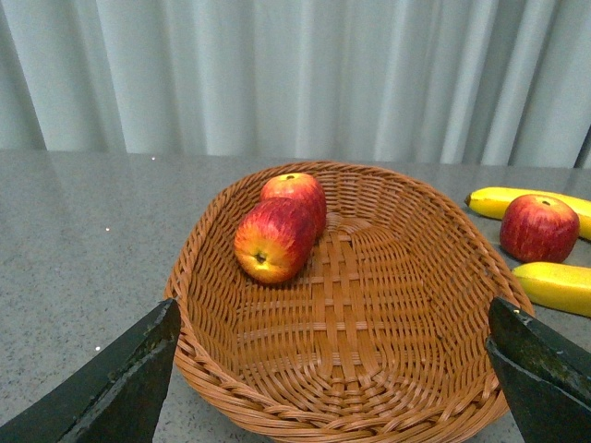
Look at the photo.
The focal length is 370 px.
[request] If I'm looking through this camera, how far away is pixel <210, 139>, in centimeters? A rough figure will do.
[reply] 67 centimeters
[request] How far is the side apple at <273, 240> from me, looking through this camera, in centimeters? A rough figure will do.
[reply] 29 centimeters
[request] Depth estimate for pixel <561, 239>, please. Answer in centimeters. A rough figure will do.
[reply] 36 centimeters
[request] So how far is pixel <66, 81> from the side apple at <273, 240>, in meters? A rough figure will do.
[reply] 0.56 meters
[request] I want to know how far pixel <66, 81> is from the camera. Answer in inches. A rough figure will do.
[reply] 24 inches
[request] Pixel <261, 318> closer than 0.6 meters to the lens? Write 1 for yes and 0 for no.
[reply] 1
